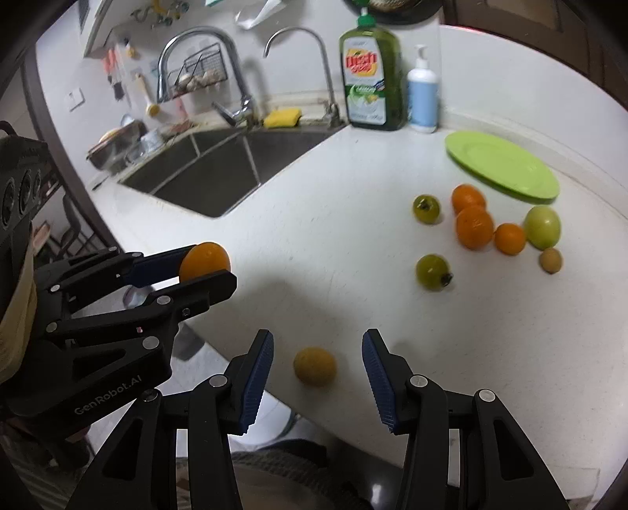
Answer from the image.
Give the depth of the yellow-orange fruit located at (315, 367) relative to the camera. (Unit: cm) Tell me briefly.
It's about 14.5 cm away.
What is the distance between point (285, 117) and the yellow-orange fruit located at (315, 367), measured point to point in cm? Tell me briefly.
About 60.8 cm, straight-line.
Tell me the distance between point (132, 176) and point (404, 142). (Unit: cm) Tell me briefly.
Approximately 87.7 cm.
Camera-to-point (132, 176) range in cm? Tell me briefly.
The depth is 64.1 cm.
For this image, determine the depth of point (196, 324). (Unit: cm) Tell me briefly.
Approximately 19.9 cm.
